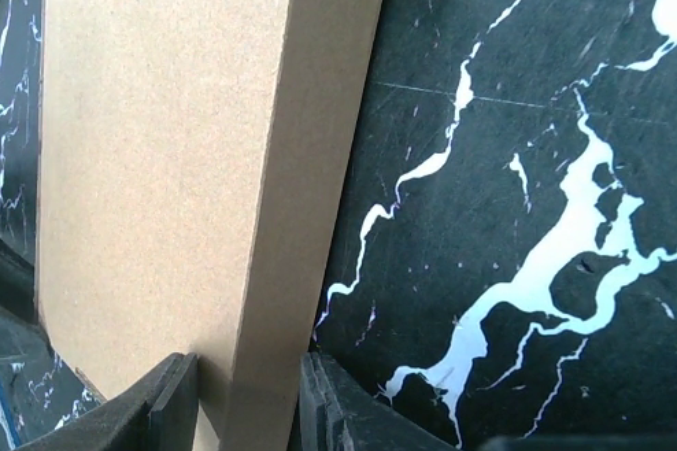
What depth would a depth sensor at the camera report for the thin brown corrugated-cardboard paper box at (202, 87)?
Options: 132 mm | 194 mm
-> 132 mm
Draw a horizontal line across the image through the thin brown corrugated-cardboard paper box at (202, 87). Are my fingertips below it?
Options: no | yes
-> yes
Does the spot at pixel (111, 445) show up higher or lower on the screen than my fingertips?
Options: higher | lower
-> lower
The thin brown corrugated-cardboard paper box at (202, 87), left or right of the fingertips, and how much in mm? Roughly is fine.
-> 10 mm left
